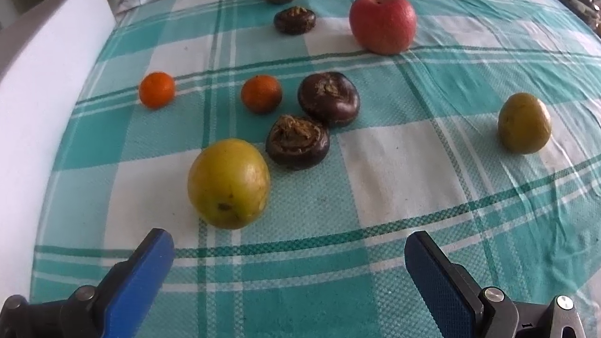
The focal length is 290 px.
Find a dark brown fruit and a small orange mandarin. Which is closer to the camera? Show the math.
Dark brown fruit: pixel (296, 143), depth ≈ 18.1 cm
Small orange mandarin: pixel (158, 85), depth ≈ 23.2 cm
Depths: 18.1 < 23.2
Closer to the camera: dark brown fruit
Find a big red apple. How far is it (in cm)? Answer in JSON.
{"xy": [380, 18], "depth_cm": 22.8}
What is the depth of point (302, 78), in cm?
25.2
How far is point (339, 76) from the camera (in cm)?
21.0
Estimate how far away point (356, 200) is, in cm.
17.9
